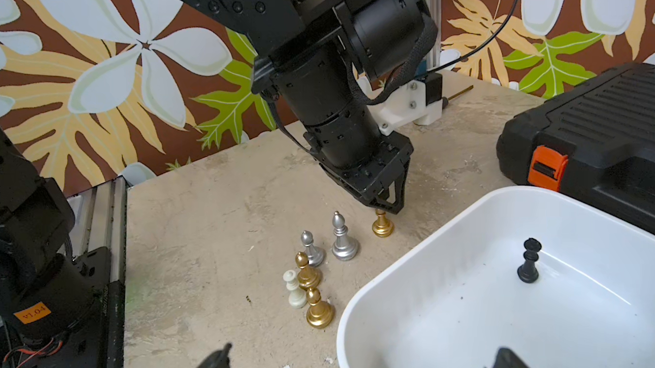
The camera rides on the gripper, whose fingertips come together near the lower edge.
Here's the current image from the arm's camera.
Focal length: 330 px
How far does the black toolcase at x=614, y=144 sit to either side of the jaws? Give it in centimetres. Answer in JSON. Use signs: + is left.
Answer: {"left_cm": -25.6}
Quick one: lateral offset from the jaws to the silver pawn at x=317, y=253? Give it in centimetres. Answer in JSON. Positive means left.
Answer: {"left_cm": 4.9}
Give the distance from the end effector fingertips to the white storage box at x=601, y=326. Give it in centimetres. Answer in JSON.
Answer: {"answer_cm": 27.1}
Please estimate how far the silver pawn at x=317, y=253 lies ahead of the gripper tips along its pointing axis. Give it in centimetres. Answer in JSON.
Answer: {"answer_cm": 23.5}
